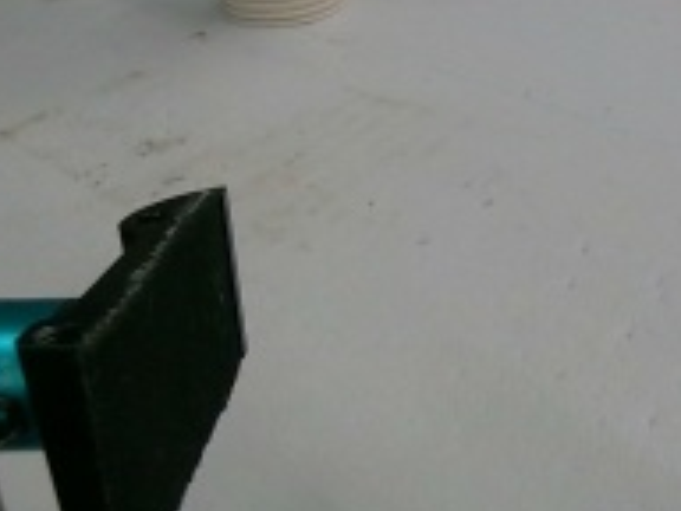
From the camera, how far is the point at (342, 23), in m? 0.428 metres.
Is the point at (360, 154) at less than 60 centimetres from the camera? Yep.
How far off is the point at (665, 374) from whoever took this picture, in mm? 209 millimetres.
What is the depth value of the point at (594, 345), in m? 0.221 metres.
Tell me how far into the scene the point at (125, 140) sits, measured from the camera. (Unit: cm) 35.2 centimetres.
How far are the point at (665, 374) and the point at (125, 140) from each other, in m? 0.248 metres.
